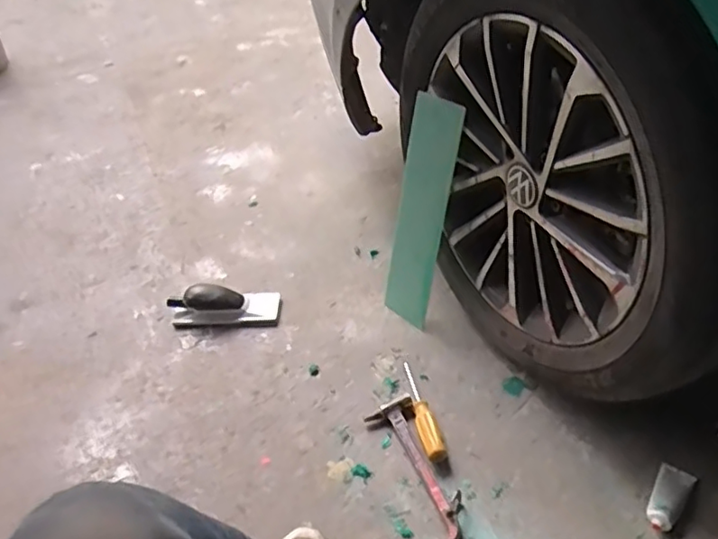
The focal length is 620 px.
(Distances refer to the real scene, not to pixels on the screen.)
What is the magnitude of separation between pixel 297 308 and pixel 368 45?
0.751 meters

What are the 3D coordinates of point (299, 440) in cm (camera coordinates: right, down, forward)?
(-9.0, 25.9, 94.1)

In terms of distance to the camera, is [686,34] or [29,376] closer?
[686,34]

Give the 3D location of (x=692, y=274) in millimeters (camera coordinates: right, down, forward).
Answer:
(334, 4, 616)

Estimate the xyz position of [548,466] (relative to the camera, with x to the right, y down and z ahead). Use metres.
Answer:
(0.269, 0.278, 0.875)

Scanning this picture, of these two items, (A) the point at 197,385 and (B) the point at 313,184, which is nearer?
(A) the point at 197,385

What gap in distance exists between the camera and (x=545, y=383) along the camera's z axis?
0.927 metres

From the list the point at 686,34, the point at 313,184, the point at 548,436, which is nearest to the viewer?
the point at 686,34

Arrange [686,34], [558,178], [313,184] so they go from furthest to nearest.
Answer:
[313,184]
[558,178]
[686,34]

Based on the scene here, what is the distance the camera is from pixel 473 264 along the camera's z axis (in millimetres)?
1009

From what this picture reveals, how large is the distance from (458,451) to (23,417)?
702 millimetres

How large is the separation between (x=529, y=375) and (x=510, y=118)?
0.400 meters

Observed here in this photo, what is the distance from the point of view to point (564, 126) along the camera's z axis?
0.724 metres

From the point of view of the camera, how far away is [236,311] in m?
1.119

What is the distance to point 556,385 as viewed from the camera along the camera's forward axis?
2.935 ft

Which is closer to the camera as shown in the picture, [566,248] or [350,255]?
[566,248]

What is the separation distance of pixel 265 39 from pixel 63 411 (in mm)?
1548

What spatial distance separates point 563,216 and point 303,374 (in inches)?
19.22

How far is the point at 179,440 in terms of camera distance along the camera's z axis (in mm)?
946

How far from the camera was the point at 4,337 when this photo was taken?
114.9 cm

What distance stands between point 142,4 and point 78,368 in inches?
61.15

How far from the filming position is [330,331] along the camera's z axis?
1102mm

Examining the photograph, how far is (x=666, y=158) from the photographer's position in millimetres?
597
